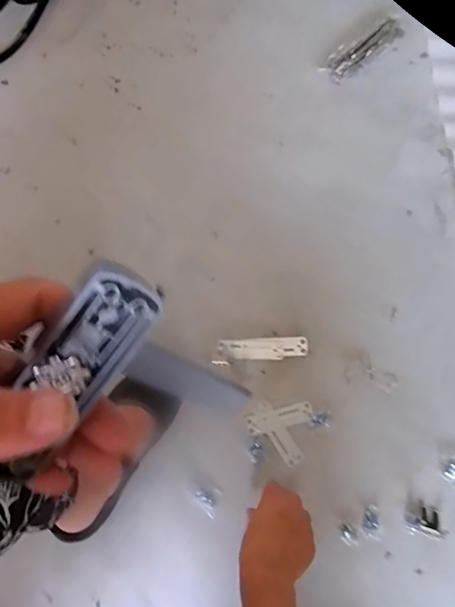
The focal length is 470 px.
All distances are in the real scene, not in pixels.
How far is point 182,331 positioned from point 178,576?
0.324 metres

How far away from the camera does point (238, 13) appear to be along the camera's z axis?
2.836 ft

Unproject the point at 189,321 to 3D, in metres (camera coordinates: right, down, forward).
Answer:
(-0.056, 0.026, 0.700)

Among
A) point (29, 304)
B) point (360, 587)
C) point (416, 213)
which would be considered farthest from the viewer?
point (416, 213)

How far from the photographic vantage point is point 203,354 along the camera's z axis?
2.254 feet

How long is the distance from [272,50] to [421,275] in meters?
0.474

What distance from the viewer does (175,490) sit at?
642 mm

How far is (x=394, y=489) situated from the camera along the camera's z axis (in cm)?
63.6

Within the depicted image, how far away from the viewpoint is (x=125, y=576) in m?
0.614

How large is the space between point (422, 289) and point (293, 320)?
0.197m

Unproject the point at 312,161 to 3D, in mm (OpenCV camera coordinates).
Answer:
(139, -234, 779)

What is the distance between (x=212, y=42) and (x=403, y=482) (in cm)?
78.8

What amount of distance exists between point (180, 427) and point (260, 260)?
10.77 inches

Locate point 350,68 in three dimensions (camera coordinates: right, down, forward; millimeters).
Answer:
(212, -404, 817)

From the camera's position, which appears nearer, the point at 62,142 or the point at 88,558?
the point at 88,558

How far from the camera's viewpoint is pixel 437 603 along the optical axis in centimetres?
60.6

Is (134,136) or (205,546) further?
(134,136)

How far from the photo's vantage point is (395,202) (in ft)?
2.475

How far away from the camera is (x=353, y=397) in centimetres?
66.8

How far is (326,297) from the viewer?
710mm

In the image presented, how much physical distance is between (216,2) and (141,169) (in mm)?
371

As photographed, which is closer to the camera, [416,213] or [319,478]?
[319,478]

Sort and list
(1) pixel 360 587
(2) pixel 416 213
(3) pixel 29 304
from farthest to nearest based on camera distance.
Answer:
1. (2) pixel 416 213
2. (1) pixel 360 587
3. (3) pixel 29 304
